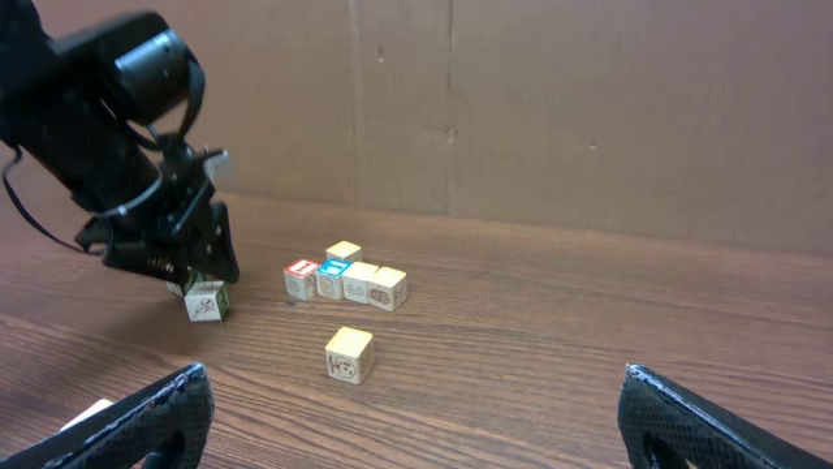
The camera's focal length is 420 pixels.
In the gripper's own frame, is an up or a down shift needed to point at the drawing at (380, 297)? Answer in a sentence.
In the gripper's frame, pointing straight at the drawing at (380, 297) requires the gripper to move down.
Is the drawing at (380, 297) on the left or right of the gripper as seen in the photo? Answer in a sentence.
Compared with the jaws, the drawing at (380, 297) is off to the left.
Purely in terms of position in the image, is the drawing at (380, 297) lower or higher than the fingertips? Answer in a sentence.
In the image, the drawing at (380, 297) appears higher than the fingertips.
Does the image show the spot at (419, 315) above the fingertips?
Yes.
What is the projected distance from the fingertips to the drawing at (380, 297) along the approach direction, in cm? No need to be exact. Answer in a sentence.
To be level with the drawing at (380, 297), the gripper must still advance 29 cm.
